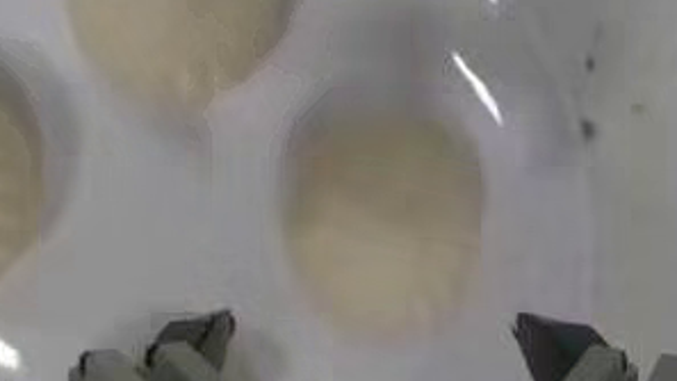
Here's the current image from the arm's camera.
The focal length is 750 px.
Question: How much is the width of the baozi located at (386,215), in inches? Reply in plain English.
Answer: The baozi located at (386,215) is roughly 3.3in across.

